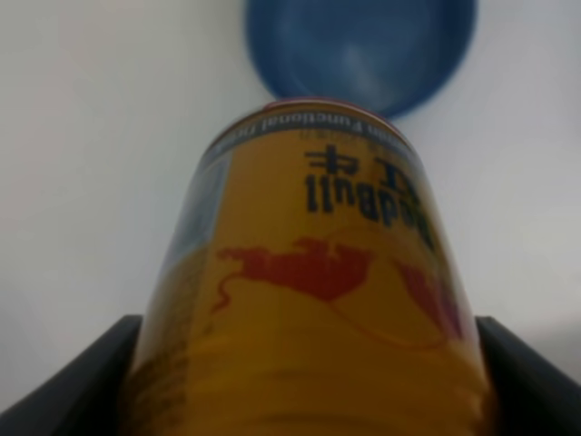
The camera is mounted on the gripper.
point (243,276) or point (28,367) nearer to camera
Point (243,276)
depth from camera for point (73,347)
352 mm
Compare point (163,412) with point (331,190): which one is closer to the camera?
Point (163,412)
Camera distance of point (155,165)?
345 mm
